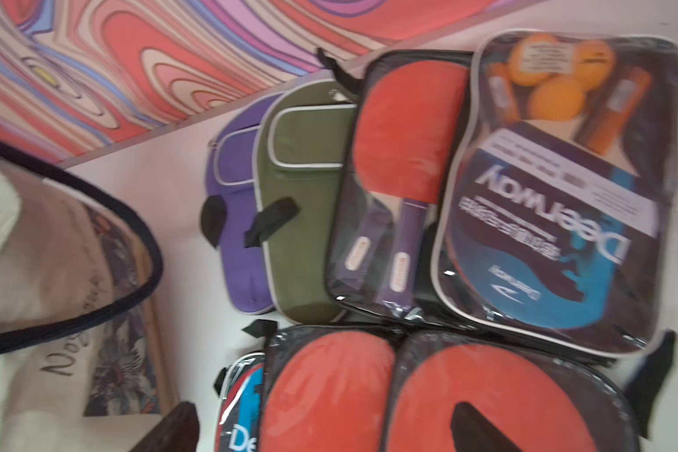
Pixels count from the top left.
[request] Drag the purple case at <234, 192> horizontally toward the nearest side edge of the frame. Which of its sides is at the back, left or right? Return JSON.
[reply] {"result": "right"}
[request] To move the purple case at <234, 192> off the picture by the shortest route, should it be slid left or right? Return JSON.
[reply] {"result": "left"}
